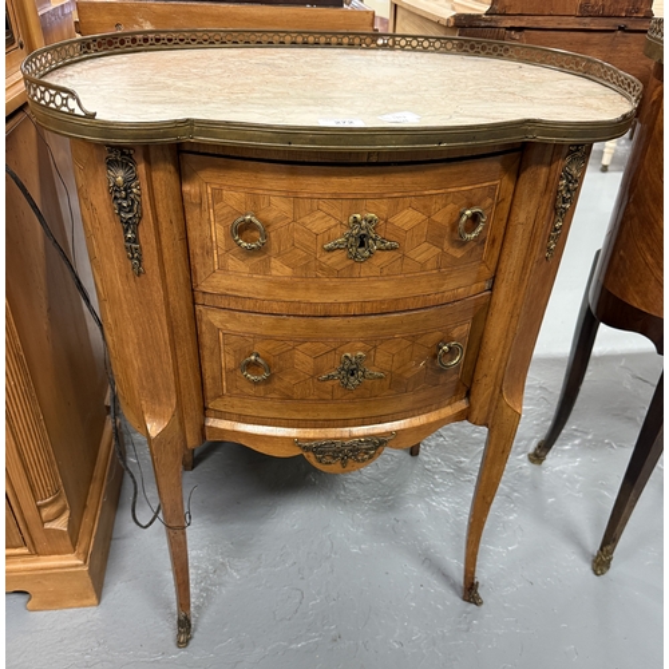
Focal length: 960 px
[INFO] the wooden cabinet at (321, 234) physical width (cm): 60.3
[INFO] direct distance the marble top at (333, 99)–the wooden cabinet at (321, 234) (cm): 15.5
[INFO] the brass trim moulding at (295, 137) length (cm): 57.2
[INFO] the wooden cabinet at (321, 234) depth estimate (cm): 94.4
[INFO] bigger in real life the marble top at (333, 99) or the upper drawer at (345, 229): marble top
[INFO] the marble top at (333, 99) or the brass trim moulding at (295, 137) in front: brass trim moulding
